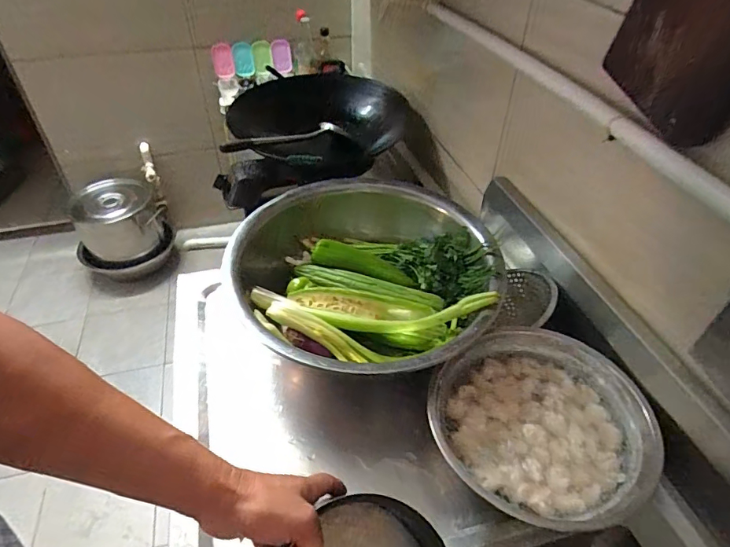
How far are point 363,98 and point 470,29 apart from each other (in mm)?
449

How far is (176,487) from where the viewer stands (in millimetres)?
364

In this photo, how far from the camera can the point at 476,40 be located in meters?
1.018

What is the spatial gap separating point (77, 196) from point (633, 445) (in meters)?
2.193

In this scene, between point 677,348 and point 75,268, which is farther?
point 75,268

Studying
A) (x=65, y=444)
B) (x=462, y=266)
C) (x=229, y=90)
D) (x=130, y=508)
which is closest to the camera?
(x=65, y=444)

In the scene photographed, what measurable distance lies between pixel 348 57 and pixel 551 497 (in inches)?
70.90

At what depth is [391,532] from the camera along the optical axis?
45.6cm

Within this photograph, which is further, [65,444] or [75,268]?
[75,268]

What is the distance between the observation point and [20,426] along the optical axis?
1.081 feet

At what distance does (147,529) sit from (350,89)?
135.6 centimetres

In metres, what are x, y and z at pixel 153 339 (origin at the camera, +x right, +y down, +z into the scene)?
(-0.907, 0.285, 2.005)

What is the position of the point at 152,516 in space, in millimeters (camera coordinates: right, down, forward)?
(-571, 653, 1252)

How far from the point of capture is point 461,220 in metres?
0.819

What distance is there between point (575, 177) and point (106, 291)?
1915 mm

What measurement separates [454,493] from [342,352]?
23.6cm

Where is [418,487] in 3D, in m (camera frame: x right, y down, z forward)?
(0.068, 0.274, 0.596)

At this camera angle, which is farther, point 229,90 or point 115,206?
point 115,206

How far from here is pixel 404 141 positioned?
48.21 inches

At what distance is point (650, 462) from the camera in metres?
0.542

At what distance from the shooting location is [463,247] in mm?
800

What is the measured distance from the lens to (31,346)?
1.153ft

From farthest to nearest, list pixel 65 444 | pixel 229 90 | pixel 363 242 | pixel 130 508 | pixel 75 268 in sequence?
pixel 75 268 > pixel 229 90 > pixel 130 508 > pixel 363 242 > pixel 65 444
